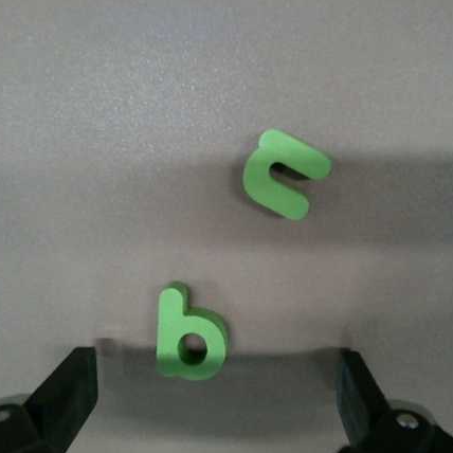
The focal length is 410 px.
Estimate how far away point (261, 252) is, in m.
0.142
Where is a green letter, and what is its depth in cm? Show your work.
Pixel: (178, 321)
Endpoints: (157, 329), (225, 333)
Span in pixels = sqrt((225 - 157)**2 + (333 - 329)**2) = 68 px
Physical span ~ 2.3 cm
Depth = focal length * physical span / span in pixels = 410 * 2.3 / 68 = 13.9 cm
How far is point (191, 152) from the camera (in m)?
0.139
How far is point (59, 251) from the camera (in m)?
0.147
